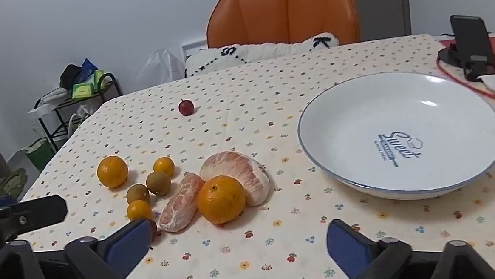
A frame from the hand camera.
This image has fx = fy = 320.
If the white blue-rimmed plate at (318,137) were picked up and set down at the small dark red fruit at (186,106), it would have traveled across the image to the left.
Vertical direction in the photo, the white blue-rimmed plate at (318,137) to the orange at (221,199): down.
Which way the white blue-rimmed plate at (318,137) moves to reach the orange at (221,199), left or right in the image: left.
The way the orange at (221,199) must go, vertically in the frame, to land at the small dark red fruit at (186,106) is up.
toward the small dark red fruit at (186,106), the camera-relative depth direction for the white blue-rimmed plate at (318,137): farther
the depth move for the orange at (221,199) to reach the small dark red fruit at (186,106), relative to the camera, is farther
